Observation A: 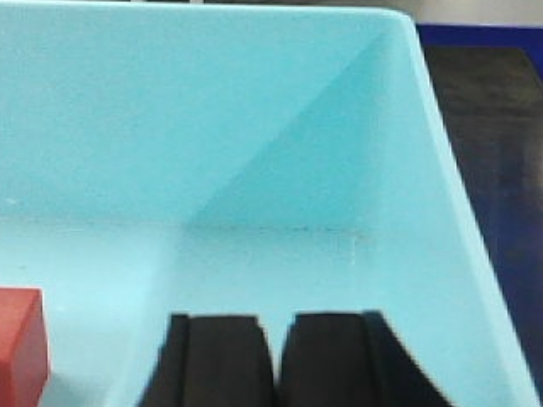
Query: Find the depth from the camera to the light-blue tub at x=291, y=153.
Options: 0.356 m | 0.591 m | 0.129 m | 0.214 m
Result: 0.356 m
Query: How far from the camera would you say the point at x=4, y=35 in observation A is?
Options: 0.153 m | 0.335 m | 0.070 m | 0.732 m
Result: 0.335 m
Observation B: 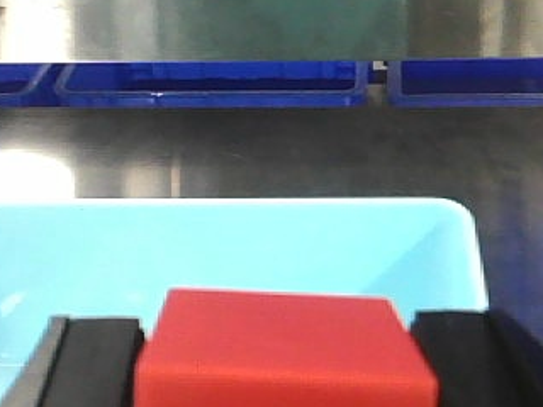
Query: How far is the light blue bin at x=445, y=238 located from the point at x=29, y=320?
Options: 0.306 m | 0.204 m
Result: 0.204 m
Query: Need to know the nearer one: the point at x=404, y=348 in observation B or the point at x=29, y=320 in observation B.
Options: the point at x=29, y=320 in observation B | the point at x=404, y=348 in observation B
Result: the point at x=404, y=348 in observation B
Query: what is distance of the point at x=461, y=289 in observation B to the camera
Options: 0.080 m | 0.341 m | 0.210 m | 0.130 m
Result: 0.341 m
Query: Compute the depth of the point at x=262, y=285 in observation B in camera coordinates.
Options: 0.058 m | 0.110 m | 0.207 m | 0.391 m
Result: 0.391 m
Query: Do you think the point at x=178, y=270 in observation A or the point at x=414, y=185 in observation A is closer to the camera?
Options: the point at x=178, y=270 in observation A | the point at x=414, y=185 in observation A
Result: the point at x=414, y=185 in observation A
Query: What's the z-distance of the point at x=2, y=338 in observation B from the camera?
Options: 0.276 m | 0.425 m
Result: 0.425 m
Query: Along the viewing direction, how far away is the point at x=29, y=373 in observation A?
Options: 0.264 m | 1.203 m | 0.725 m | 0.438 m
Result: 0.264 m
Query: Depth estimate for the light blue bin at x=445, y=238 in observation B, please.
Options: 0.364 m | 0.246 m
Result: 0.364 m
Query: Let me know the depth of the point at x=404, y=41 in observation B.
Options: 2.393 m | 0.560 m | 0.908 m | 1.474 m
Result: 0.560 m
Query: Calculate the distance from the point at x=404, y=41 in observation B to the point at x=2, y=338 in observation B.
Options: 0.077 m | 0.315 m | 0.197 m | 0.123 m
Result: 0.315 m
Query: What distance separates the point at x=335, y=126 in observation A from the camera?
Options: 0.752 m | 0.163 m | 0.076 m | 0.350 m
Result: 0.350 m
